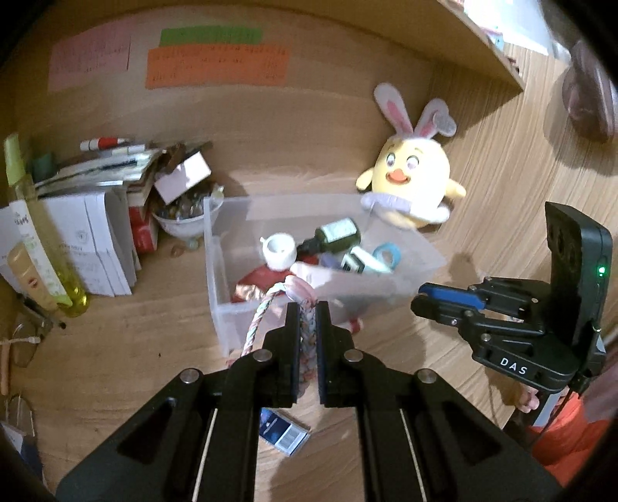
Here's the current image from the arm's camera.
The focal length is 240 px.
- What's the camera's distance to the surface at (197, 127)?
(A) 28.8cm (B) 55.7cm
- (A) 28.8cm
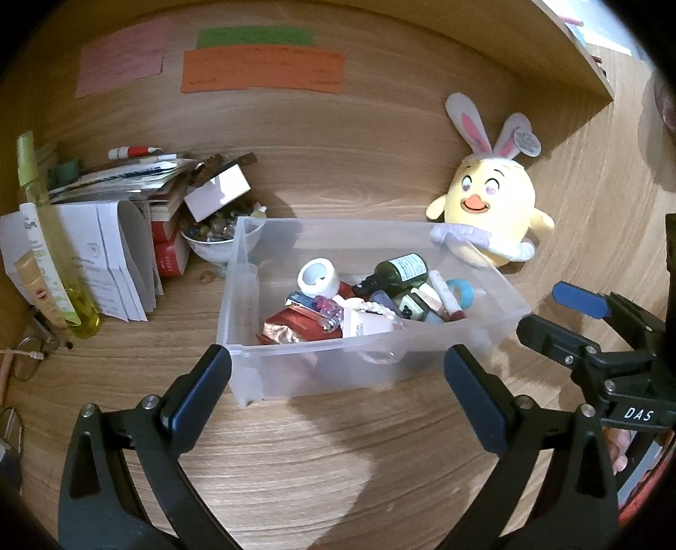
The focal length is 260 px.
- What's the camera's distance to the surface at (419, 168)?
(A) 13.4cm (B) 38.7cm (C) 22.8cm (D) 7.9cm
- (B) 38.7cm
